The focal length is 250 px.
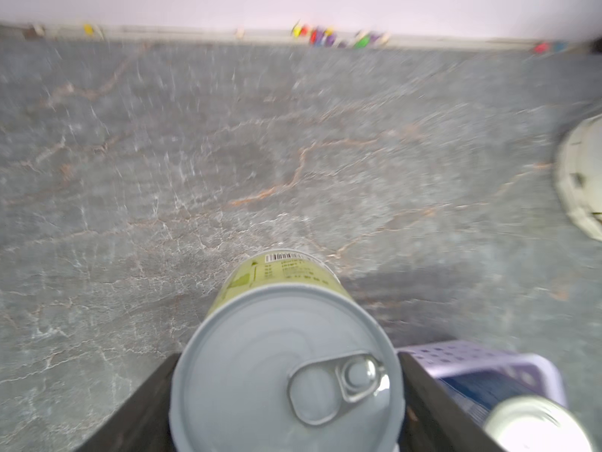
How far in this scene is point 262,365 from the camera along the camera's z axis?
0.259ft

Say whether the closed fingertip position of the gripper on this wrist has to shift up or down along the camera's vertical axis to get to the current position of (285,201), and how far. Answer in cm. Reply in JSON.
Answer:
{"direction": "up", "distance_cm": 7.6}

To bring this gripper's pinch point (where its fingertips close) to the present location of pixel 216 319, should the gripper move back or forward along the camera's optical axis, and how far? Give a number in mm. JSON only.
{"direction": "back", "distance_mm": 21}

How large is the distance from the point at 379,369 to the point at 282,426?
0.114 ft

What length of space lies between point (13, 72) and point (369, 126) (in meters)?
0.427

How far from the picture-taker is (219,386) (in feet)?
0.255

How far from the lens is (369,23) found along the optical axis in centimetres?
33.7

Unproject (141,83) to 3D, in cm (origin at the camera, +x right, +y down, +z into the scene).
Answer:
(-19.2, -16.0, 28.9)

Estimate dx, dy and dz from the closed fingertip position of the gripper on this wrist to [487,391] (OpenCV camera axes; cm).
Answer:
(14.2, 6.4, 10.2)

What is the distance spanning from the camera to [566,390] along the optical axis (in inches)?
12.20

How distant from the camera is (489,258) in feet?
1.043

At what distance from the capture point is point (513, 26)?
0.361 meters

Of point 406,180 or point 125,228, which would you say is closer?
point 125,228

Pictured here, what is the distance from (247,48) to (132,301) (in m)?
0.310

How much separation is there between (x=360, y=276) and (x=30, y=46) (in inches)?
18.32

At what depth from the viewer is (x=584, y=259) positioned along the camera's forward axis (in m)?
0.334

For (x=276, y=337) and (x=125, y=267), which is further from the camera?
(x=125, y=267)

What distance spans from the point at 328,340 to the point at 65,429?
327 mm

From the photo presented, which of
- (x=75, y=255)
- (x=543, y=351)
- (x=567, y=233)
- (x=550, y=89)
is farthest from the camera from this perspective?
(x=550, y=89)

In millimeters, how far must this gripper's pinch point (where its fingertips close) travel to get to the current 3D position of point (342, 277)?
203

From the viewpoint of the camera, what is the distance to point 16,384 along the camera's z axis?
0.771 ft

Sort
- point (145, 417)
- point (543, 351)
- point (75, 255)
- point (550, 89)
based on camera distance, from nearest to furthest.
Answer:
point (145, 417) → point (75, 255) → point (543, 351) → point (550, 89)

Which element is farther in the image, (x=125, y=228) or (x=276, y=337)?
(x=125, y=228)

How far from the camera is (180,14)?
301 millimetres

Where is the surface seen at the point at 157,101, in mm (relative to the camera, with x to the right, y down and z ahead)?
(-172, -139, 289)

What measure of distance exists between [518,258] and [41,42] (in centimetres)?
62.1

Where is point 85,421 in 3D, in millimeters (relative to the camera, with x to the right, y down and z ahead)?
(-215, 182, 240)
